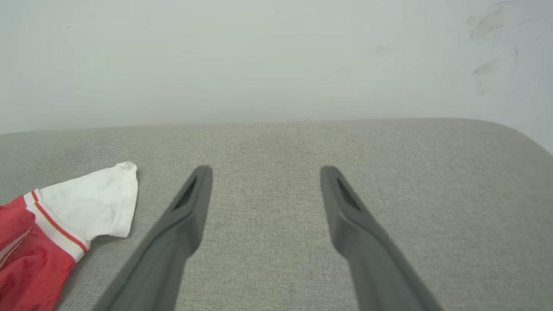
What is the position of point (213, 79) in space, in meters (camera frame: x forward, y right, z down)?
(0.603, -0.142, -0.172)

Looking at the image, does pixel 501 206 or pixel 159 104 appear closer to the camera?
pixel 501 206

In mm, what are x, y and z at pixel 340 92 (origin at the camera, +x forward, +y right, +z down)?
(605, 139, -140)

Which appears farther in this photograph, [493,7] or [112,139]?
[493,7]

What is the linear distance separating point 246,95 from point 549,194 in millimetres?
523

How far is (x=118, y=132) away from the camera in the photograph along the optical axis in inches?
18.54

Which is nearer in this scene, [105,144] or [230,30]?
[105,144]

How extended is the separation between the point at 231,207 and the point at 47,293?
17.6 cm

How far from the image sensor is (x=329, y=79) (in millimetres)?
590

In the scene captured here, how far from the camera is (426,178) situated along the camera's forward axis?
0.32 meters

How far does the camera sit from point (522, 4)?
0.49m

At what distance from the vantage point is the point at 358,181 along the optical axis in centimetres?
32.0

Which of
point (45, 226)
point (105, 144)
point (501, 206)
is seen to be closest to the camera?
point (45, 226)

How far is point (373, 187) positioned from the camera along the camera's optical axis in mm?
311

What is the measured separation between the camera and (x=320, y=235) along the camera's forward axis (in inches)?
10.26

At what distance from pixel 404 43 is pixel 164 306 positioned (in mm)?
608

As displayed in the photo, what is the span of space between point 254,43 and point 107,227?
1.426ft

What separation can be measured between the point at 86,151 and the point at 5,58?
1.505ft

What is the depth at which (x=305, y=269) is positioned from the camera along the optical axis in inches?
9.20

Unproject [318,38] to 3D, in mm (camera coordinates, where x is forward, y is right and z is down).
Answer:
(543, 83, -232)

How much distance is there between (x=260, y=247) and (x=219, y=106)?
45.4cm

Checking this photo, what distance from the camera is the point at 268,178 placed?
1.086 ft

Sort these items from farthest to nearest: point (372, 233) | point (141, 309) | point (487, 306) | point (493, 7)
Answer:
1. point (493, 7)
2. point (487, 306)
3. point (372, 233)
4. point (141, 309)
